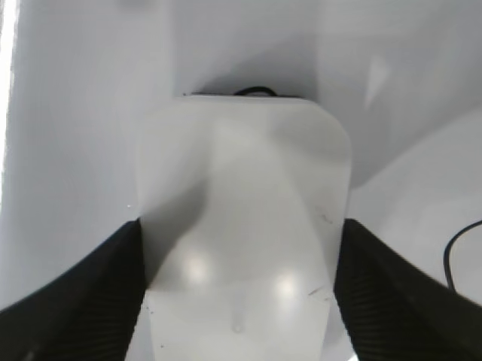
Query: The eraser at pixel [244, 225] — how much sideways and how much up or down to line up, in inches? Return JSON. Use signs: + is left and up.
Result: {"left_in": -0.1, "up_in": 0.5}
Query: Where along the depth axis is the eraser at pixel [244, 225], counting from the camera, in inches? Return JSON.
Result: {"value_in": 4.3}
